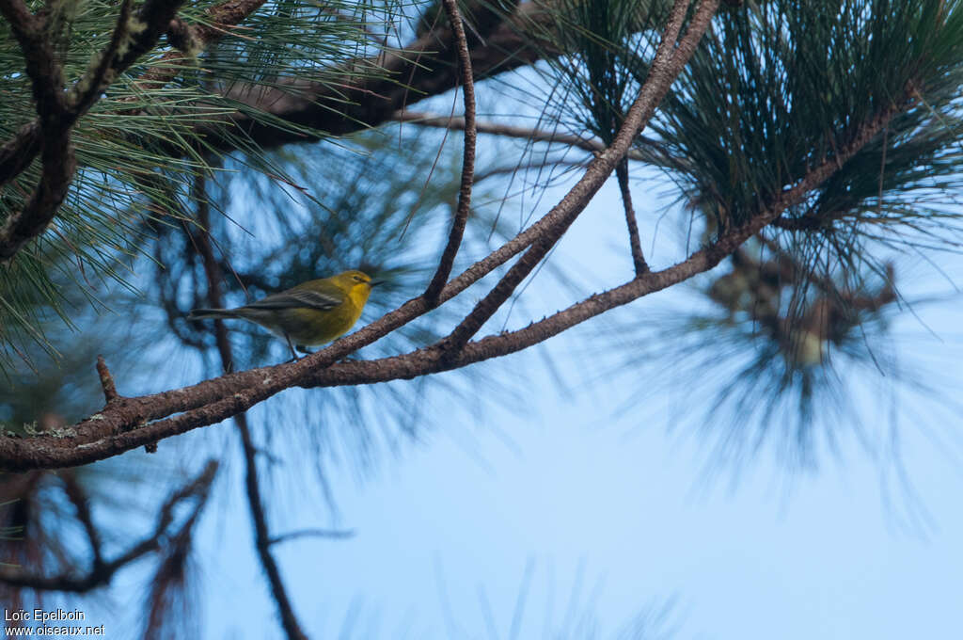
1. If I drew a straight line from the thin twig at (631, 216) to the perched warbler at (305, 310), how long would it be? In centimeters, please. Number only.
30.1
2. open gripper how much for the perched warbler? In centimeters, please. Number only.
4.4
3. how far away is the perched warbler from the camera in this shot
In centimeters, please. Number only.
95.2
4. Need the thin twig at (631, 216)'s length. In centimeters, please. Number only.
6.3
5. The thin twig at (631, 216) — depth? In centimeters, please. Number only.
73.7
